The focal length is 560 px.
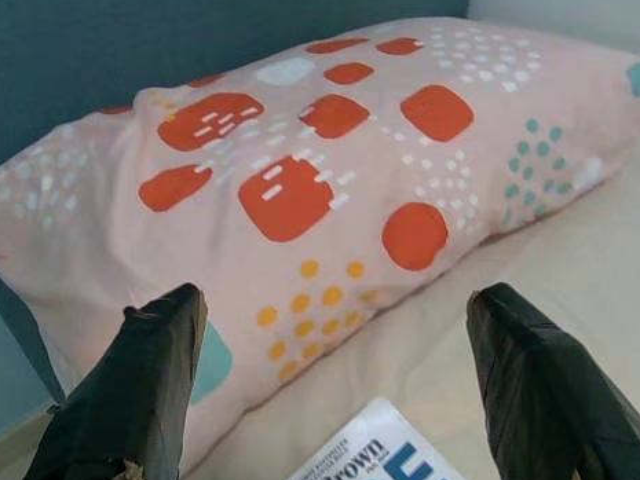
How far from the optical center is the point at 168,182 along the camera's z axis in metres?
0.425

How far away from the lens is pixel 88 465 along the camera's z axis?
0.060 m

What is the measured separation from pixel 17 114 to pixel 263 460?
0.403 meters

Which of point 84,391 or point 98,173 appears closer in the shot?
point 84,391

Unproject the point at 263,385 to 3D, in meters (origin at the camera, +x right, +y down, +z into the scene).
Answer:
(-0.040, 0.103, 0.391)

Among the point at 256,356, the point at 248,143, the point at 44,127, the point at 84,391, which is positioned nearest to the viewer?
the point at 84,391

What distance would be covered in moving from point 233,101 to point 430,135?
0.175m

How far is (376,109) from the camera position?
479 mm

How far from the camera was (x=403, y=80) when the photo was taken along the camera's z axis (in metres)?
0.510

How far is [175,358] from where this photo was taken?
0.085 metres

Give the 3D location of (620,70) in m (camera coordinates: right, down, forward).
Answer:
(0.295, -0.167, 0.570)

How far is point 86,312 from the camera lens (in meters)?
0.387

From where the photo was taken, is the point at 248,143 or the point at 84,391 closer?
the point at 84,391

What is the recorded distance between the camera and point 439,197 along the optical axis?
1.483 ft

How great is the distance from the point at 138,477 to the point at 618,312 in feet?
1.642

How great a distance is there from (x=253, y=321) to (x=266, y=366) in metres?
0.034

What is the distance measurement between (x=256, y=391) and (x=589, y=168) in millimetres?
388

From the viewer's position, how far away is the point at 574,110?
20.90 inches

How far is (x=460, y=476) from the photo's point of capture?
0.358 metres

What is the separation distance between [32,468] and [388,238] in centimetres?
37.9

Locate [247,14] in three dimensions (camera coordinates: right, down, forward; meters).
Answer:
(-0.088, -0.269, 0.659)

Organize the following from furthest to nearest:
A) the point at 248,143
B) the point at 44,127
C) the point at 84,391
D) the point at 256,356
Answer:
the point at 44,127
the point at 248,143
the point at 256,356
the point at 84,391

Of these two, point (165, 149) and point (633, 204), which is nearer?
point (165, 149)
